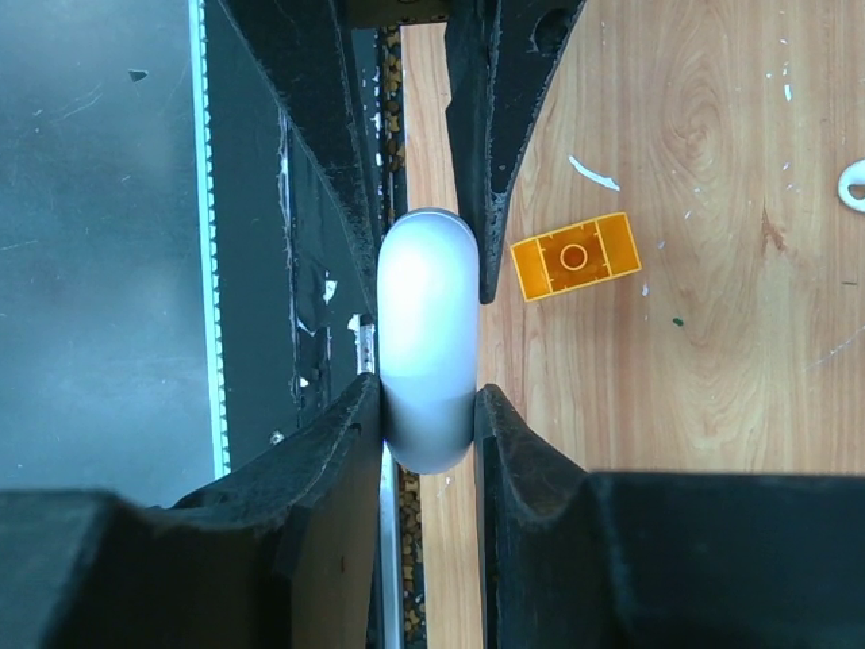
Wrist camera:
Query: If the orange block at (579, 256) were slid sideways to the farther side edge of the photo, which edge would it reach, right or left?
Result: left
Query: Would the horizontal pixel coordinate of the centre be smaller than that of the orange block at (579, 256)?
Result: yes
